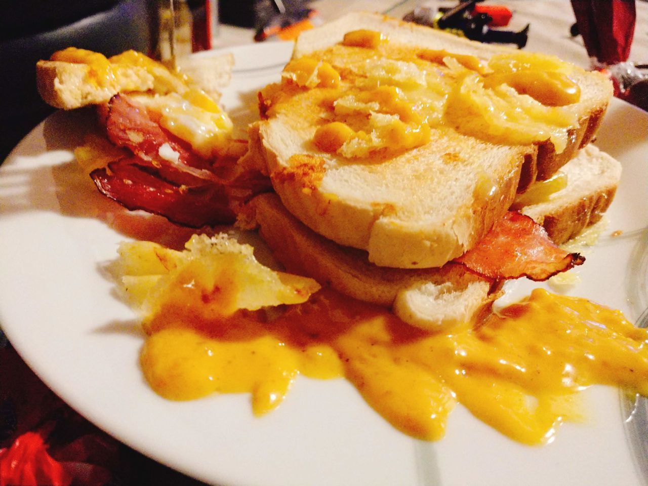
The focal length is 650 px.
is the bacon strip @ (162, 194) closer than 10 centimeters to the camera
a: No
b: Yes
=> a
what depth is pixel (99, 155) at
a: 2.6 centimeters
b: 5.5 centimeters
c: 11.8 centimeters
d: 25.1 centimeters
=> d
camera to pixel (395, 232) distance pls
a: 31.9 centimeters
b: 20.6 centimeters
=> b
I'd like the distance from the camera to pixel (492, 126).
a: 23.4 centimeters
b: 41.2 centimeters
c: 127.4 centimeters
d: 72.4 centimeters
=> a
